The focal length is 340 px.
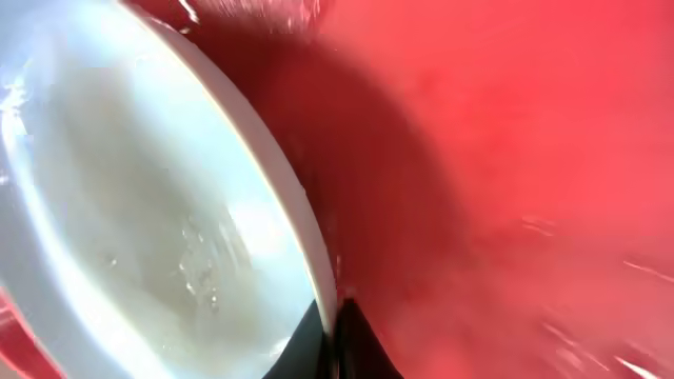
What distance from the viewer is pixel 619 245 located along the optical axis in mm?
93

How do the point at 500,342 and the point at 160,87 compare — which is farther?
the point at 500,342

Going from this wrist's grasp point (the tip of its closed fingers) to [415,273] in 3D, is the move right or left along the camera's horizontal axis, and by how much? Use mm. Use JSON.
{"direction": "right", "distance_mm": 28}

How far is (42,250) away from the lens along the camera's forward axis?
144 mm

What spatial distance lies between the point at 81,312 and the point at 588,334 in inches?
7.62

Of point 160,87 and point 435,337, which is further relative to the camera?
point 435,337

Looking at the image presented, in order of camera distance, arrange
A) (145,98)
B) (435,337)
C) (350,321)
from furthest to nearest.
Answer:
1. (435,337)
2. (145,98)
3. (350,321)

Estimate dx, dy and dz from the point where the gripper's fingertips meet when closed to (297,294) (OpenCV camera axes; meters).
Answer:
(-0.010, -0.004, 0.003)

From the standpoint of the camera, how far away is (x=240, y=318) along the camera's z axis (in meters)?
0.114

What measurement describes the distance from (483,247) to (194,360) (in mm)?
114

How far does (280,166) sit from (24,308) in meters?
0.145

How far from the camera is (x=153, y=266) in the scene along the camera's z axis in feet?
0.414

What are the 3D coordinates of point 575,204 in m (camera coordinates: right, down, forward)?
(0.066, 0.005, 0.093)

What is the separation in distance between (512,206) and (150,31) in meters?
0.109

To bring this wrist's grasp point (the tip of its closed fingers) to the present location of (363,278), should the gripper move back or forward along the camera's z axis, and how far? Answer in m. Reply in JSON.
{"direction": "forward", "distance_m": 0.029}

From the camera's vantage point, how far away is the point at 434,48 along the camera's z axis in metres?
0.093

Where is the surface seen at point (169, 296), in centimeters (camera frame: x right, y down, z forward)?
(-6.2, 4.1, 12.8)

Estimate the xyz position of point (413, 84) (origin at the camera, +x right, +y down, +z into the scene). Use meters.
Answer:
(0.023, -0.030, 0.097)

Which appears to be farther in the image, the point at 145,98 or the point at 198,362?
the point at 198,362

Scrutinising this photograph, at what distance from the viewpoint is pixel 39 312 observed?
0.147 metres

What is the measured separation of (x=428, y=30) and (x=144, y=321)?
0.487ft

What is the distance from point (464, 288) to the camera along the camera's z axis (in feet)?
0.368

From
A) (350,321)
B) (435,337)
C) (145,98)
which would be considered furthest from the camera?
(435,337)

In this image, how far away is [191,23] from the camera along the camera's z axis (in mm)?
115

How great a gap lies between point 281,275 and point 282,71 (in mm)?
64

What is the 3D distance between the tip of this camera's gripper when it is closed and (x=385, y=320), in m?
0.040

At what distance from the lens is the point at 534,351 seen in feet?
0.363
